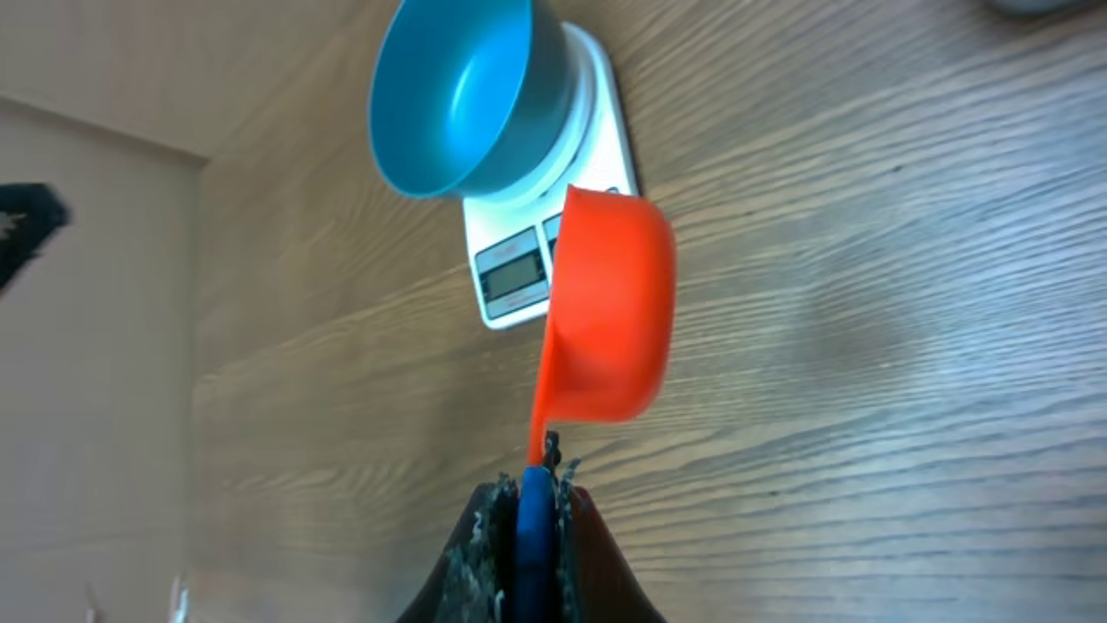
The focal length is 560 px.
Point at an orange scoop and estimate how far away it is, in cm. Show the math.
Location: (613, 296)
Opposite edges: (594, 421), (627, 195)
Span in pixels = √((627 - 594)² + (421 - 195)²) = 228 px
True span ≈ 5.3 cm
Depth = focal length × true span / span in pixels = 560 × 5.3 / 228 = 13.0 cm
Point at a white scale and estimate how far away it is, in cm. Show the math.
Location: (512, 217)
Opposite edges: (483, 316), (615, 82)
Span in pixels = √((615 - 483)² + (316 - 82)²) = 269 px
True span ≈ 19.7 cm
Depth = focal length × true span / span in pixels = 560 × 19.7 / 269 = 41.0 cm
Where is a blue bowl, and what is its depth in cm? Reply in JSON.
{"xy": [471, 96], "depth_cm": 44.4}
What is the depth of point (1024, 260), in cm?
24.6
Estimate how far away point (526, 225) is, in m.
0.416
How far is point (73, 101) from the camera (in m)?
0.775
